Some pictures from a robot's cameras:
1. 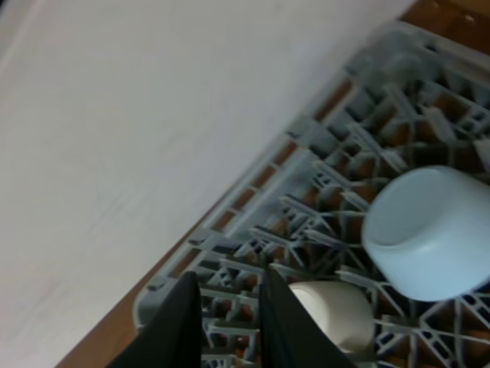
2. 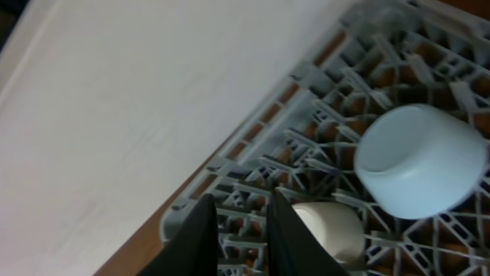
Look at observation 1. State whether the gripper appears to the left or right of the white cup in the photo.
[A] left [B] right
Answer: [A]
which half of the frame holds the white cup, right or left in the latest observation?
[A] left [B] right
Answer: [B]
